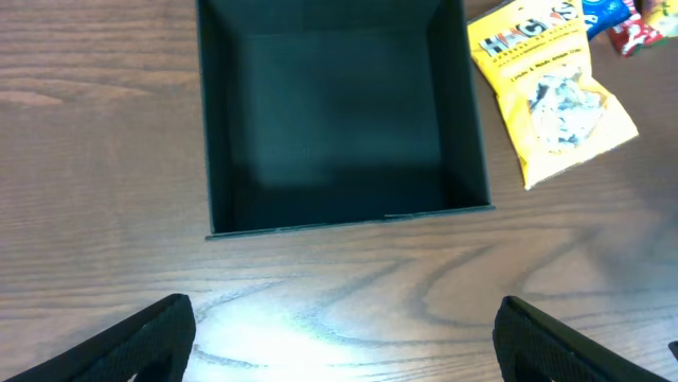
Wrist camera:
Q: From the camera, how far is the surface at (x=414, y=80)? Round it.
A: around 0.32 m
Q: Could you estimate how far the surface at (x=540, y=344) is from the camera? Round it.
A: around 0.07 m
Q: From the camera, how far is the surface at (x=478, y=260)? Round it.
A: around 0.32 m
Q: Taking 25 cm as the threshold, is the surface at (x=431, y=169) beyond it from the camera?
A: yes
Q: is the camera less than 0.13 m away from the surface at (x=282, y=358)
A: no
